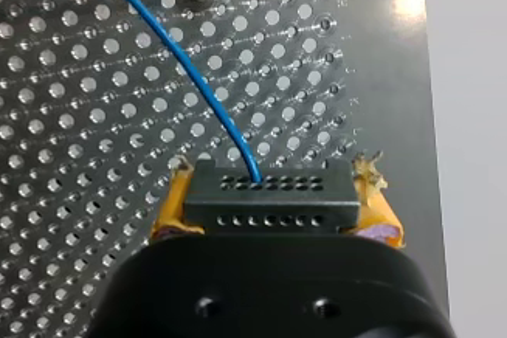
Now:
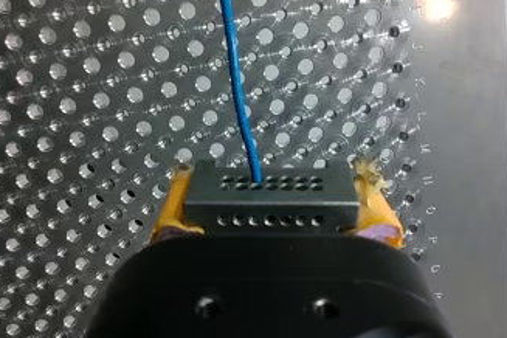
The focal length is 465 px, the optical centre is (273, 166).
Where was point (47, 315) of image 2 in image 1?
[21, 317]
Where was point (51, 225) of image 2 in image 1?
[24, 235]
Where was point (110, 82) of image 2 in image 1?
[75, 105]
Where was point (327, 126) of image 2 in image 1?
[274, 141]
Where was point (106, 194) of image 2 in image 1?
[73, 206]
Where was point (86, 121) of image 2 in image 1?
[53, 140]
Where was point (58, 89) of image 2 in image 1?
[26, 111]
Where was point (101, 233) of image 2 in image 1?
[70, 241]
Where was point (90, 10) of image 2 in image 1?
[55, 40]
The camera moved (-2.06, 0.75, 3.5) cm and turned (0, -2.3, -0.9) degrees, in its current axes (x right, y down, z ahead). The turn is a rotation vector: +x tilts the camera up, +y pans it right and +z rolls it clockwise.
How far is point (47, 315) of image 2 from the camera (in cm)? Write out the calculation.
Match in image 1: (21, 317)
Lens distortion: small
With the camera's turn undone = (21, 317) rotated by (0, 2.3, 0.9) degrees = (42, 310)
Shift in x = 42 − 47 = -5 px, too small to triangulate
Depth ≈ 31.6 cm
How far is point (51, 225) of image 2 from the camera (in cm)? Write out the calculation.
Match in image 1: (24, 235)
Lens distortion: small
With the camera's turn undone = (24, 235) rotated by (0, 2.3, 0.9) degrees = (47, 230)
Shift in y = 230 − 225 = 5 px, too small to triangulate
Depth ≈ 30.0 cm
